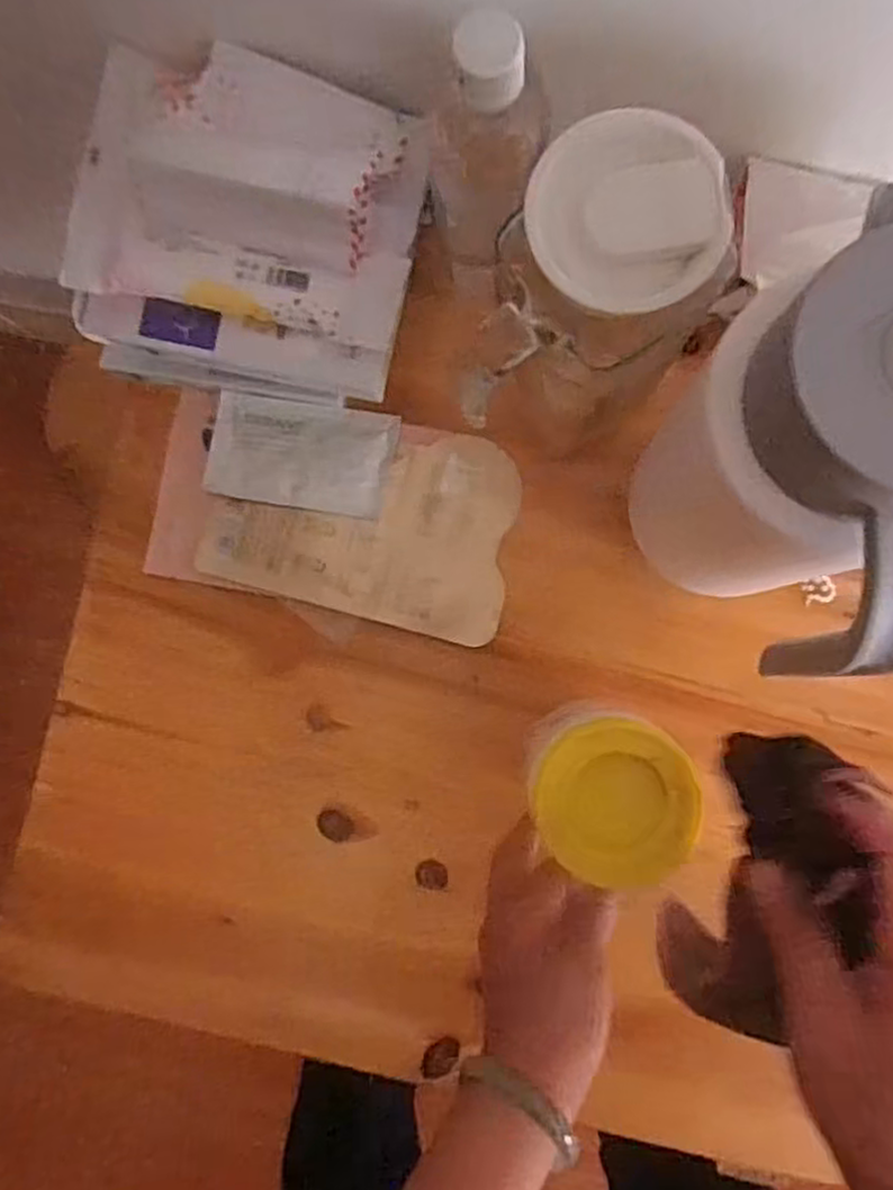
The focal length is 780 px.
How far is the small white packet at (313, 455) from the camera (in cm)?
51.1
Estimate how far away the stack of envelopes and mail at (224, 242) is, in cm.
45.4
